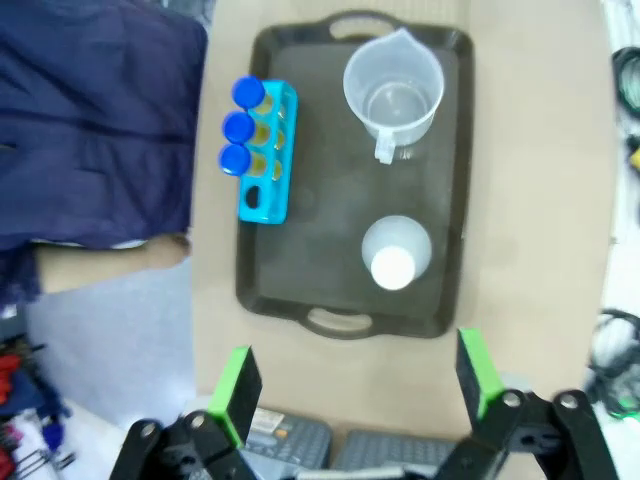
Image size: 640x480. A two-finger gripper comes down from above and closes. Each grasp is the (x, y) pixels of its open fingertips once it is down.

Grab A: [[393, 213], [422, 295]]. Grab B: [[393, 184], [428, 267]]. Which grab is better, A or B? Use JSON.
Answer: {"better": "A", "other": "slips"}

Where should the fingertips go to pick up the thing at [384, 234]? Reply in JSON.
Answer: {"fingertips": [[367, 242], [427, 262]]}

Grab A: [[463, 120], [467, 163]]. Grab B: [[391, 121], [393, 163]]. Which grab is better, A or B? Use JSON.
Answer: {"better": "B", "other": "misses"}

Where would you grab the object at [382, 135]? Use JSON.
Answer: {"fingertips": [[338, 129], [379, 97]]}

